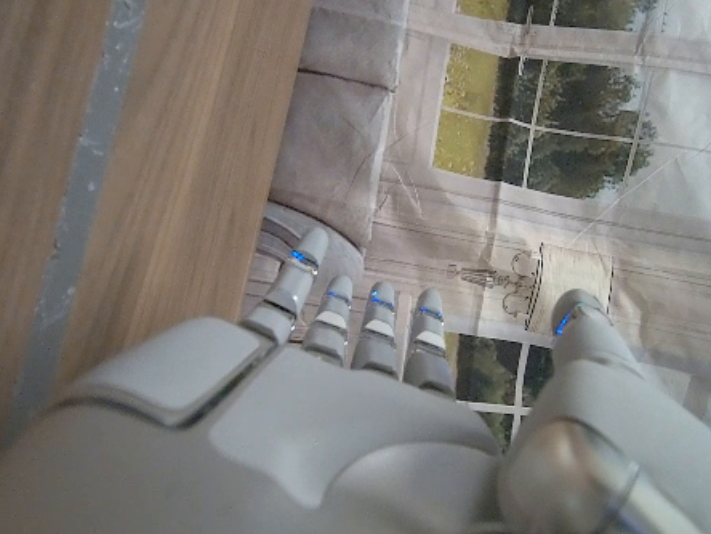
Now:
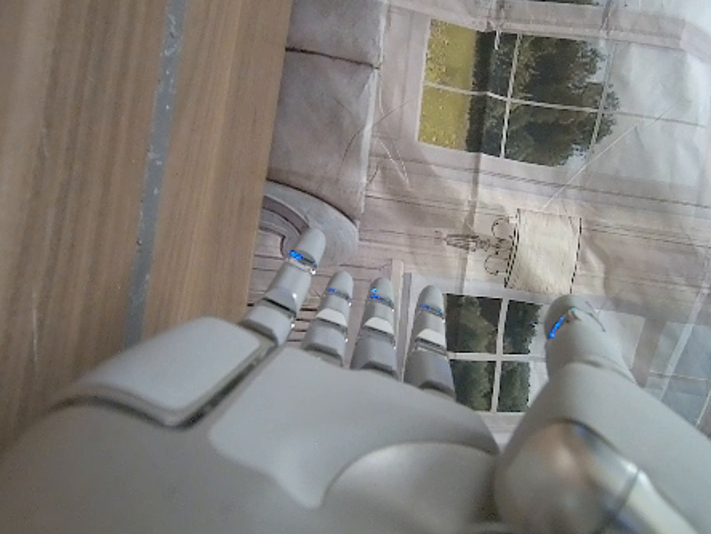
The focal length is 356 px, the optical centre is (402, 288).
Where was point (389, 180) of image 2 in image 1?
[400, 207]
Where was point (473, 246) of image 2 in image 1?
[490, 282]
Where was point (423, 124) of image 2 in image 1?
[439, 149]
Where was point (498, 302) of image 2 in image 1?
[517, 346]
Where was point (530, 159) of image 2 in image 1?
[556, 190]
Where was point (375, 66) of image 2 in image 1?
[390, 89]
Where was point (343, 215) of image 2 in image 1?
[348, 242]
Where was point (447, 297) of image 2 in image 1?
[459, 337]
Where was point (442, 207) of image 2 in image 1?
[457, 238]
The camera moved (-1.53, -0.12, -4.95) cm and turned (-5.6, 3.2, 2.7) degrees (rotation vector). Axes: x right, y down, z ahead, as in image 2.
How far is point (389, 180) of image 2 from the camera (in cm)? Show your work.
In image 1: (400, 207)
Lens distortion: small, but non-square pixels can throw off triangulation
Estimated depth ≈ 49.5 cm
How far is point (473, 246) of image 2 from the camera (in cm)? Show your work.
In image 1: (490, 282)
Lens distortion: small
Without the rotation = (490, 282) rotated by (5.6, -3.2, -2.7) degrees = (469, 244)
Disparity in x = 469 − 473 = -4 px, too small to triangulate
Estimated depth ≈ 52.3 cm
